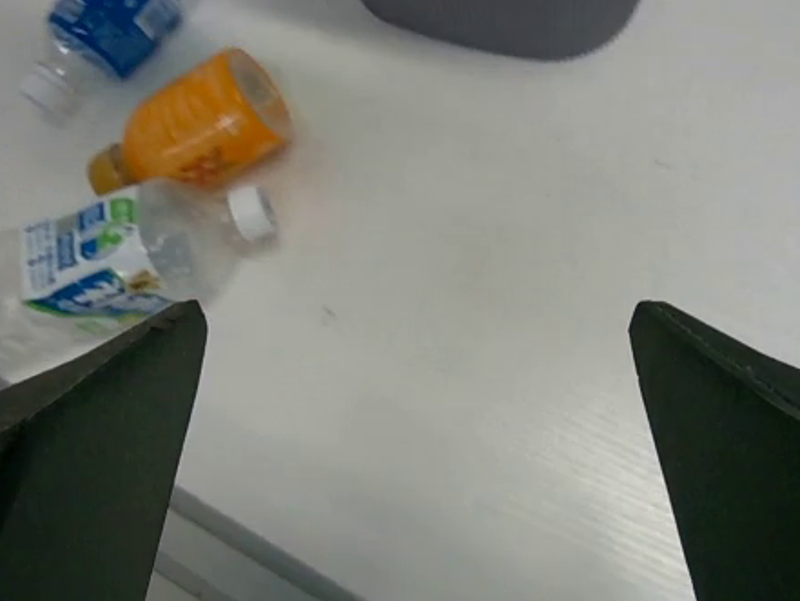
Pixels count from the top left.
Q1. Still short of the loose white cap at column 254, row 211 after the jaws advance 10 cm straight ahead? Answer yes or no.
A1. Yes.

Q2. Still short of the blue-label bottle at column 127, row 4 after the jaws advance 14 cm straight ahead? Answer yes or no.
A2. Yes.

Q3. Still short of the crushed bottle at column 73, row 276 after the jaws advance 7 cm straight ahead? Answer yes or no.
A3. Yes.

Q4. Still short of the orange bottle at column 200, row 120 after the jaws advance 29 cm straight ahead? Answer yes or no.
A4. No.

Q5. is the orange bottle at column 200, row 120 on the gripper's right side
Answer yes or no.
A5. No.

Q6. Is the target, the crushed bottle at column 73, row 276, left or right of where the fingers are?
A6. Left.

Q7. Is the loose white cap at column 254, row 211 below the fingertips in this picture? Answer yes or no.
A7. No.

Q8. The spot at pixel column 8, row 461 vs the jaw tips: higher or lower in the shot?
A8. Lower.

